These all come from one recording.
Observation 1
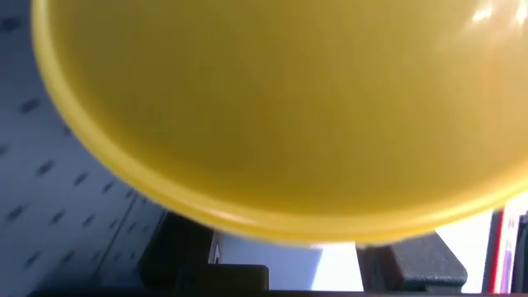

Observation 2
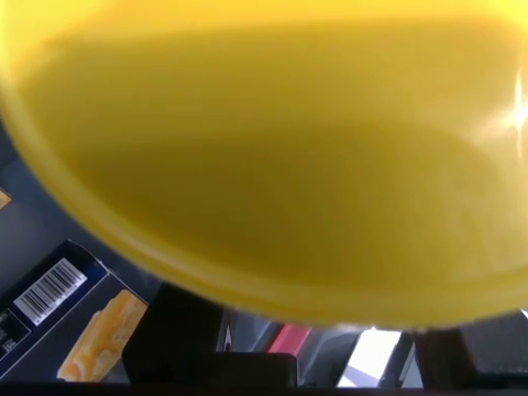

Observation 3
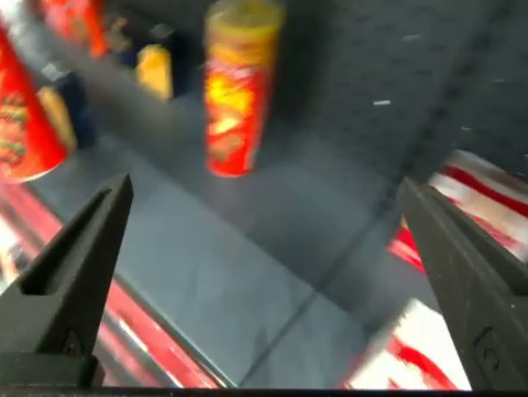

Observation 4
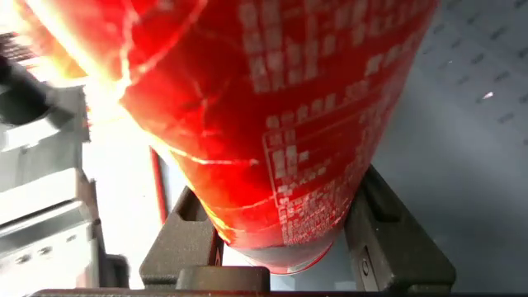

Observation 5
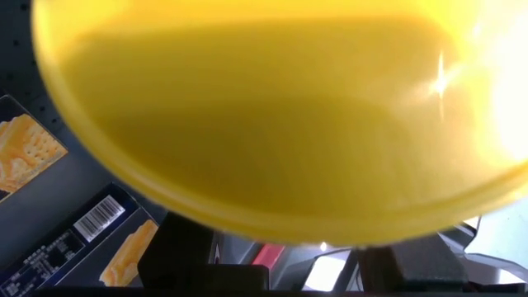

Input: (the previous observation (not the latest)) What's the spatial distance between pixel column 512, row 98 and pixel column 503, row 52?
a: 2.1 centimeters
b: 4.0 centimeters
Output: b
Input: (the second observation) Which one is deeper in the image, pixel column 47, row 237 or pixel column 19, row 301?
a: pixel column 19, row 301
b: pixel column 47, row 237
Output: b
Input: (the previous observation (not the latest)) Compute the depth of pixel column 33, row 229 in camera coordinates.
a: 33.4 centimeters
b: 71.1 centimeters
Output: a
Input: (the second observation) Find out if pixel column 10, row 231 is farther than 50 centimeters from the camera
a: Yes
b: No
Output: b
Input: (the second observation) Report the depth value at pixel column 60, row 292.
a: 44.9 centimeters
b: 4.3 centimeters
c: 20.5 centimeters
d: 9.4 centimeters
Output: c
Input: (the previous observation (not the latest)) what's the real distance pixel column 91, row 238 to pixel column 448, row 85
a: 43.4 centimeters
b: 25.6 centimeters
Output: a
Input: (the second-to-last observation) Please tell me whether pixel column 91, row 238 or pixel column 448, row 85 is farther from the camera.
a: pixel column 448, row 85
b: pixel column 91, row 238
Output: b
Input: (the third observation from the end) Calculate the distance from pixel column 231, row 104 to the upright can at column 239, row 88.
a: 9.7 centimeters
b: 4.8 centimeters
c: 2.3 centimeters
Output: c
